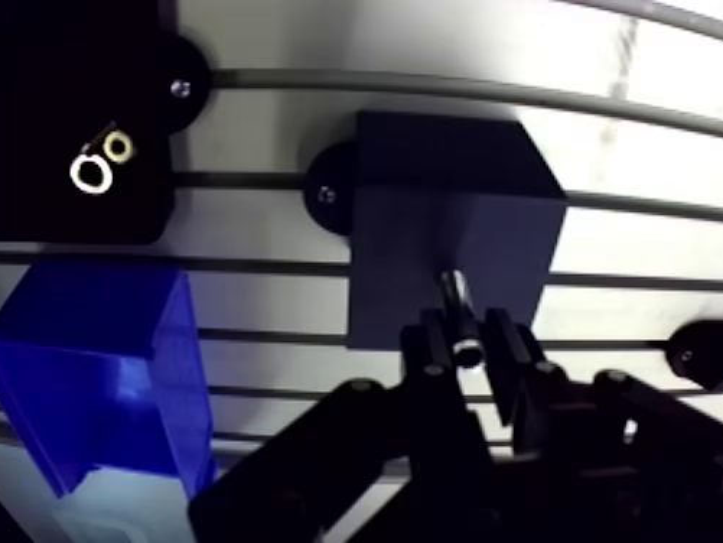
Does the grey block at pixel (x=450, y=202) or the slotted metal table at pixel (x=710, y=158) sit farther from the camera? the slotted metal table
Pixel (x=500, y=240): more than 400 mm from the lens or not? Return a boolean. false
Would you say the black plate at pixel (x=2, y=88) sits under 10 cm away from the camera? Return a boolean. false
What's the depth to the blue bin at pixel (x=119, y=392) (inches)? ~14.0 in
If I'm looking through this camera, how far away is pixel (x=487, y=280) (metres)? ~0.199 m
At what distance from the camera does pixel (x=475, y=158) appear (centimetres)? ~19.9 cm
